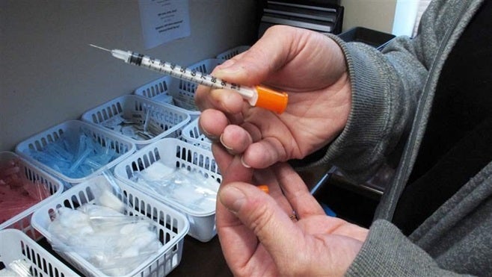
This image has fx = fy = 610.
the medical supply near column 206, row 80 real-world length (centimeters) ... 12
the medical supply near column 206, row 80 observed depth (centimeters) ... 36
